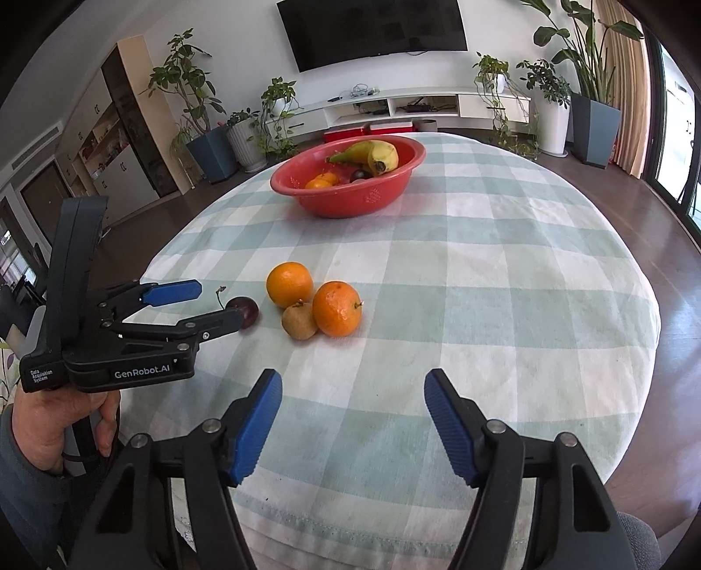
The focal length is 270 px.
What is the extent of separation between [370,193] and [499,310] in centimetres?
16.8

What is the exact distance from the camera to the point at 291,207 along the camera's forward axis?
35.4 cm

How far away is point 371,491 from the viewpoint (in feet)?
0.397

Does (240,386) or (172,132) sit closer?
(240,386)

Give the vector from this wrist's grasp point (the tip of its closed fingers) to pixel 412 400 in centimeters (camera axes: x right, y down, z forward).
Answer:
(3.7, 2.2, 2.5)

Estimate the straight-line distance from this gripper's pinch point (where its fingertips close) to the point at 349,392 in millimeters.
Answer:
43

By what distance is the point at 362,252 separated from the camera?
0.836 feet

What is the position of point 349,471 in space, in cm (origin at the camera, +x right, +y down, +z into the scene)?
(-0.1, 9.5, 13.2)

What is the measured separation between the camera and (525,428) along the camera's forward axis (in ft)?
0.399

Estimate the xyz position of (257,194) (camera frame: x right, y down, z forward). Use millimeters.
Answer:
(-164, -193, 423)

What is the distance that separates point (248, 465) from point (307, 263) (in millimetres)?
215

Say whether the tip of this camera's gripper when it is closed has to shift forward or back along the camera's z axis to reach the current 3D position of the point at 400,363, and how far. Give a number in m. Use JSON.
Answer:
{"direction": "forward", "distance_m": 0.044}

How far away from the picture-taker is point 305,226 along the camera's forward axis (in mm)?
309

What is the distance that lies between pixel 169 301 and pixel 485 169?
43.7 centimetres

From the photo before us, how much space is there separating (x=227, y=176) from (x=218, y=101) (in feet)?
2.600

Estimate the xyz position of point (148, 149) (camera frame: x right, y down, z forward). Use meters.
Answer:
(-2.354, -1.798, 2.057)

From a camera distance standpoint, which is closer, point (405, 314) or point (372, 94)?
point (405, 314)

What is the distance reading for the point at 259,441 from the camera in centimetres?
8.1

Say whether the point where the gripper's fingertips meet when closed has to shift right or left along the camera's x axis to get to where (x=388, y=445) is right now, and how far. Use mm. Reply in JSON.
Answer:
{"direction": "right", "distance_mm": 20}

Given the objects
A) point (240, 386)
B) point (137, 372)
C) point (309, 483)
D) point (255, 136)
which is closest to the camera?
point (137, 372)

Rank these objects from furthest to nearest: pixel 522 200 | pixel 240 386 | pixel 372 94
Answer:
pixel 372 94 > pixel 522 200 > pixel 240 386

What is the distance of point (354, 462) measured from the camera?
0.135 meters

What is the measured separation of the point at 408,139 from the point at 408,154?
0.031 m

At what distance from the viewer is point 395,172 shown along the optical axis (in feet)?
0.781

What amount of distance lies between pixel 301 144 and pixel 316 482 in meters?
2.500

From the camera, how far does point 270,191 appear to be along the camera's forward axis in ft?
1.372

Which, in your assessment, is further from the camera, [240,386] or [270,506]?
[240,386]
